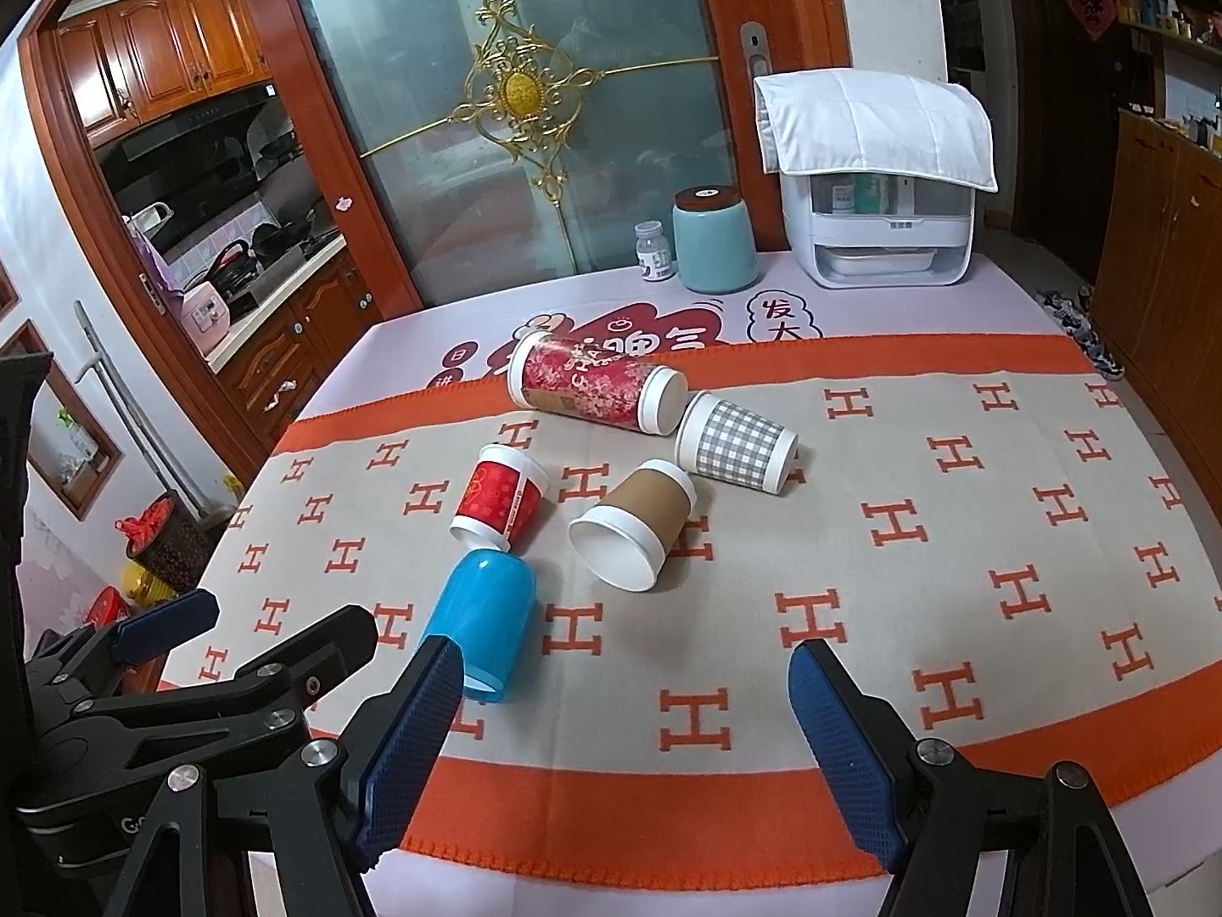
If a portrait-mode effect kept the foreground crisp and blurred the background, which of the small white bottle located at <652, 248> or the brown paper cup located at <624, 539> would end up blurrier?

the small white bottle

If the small white bottle located at <652, 248> and the brown paper cup located at <624, 539> were towed in a line straight toward the camera, would the small white bottle located at <652, 248> be in front?

no

